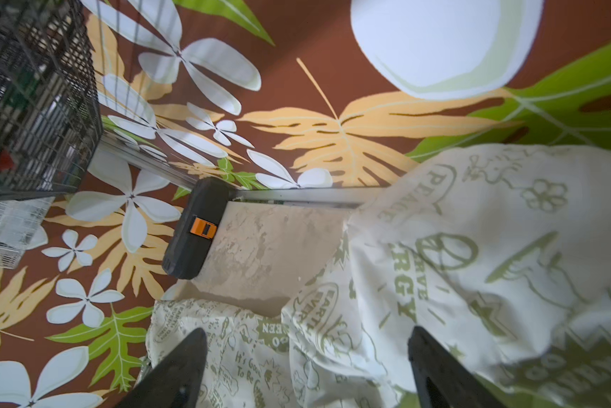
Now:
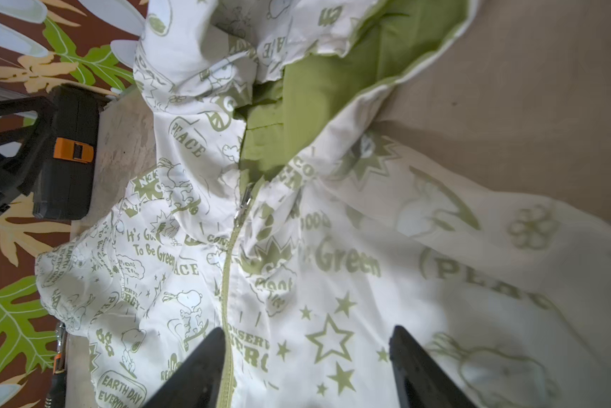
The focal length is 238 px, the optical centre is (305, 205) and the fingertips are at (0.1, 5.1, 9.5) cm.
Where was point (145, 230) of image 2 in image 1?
[251, 359]
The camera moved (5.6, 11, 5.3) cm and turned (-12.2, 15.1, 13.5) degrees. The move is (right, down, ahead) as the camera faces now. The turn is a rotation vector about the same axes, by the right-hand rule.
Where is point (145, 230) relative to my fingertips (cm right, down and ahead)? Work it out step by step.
Match in image 1: (251, 359)
Lens distortion: small, but non-square pixels can throw off triangulation
Depth ≈ 26.4 cm
Right of the camera ≈ -17.7 cm
Down from the camera ≈ 2.6 cm
Offset = (right, down, depth) − fingertips = (-17.7, 2.6, 26.4) − (0.1, 5.1, 9.5) = (-17.8, -2.5, 16.9) cm
Would the fingertips close on that exact spot? no
